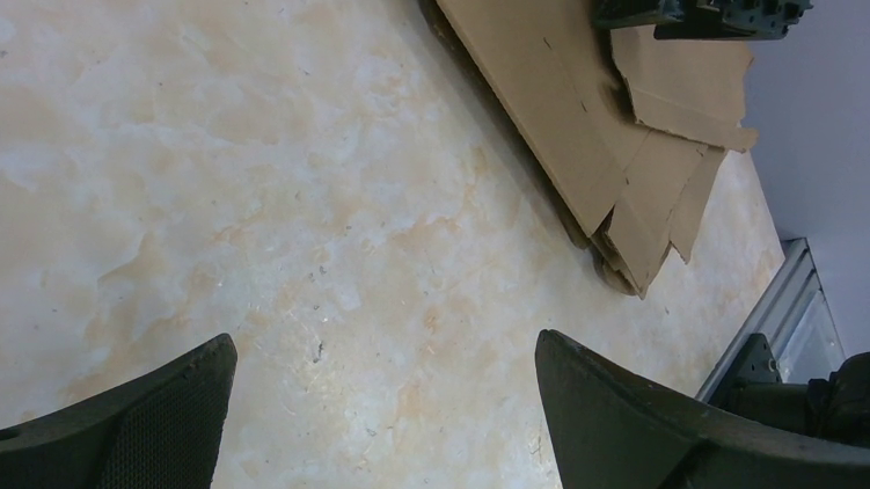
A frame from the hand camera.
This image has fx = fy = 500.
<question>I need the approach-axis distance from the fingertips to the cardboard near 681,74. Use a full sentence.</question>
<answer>The fingertips would draw even with the cardboard near 681,74 after a forward move of 13.1 in.</answer>
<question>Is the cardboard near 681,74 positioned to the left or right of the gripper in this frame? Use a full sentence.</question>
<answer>Horizontally, the cardboard near 681,74 is offset from the gripper to the right.</answer>
